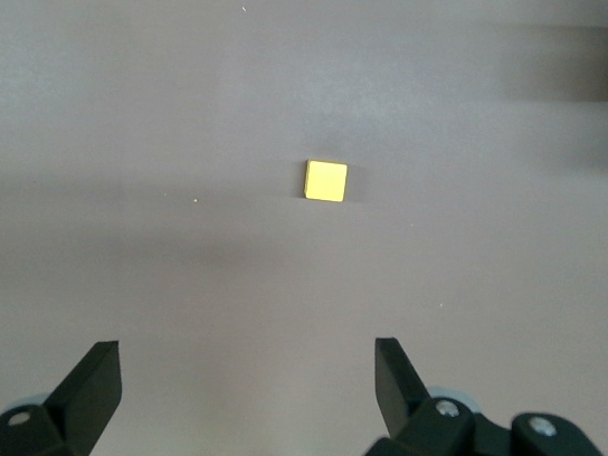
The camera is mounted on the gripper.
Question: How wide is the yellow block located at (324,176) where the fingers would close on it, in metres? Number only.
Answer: 0.050

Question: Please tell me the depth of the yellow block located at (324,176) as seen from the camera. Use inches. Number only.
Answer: 22.4

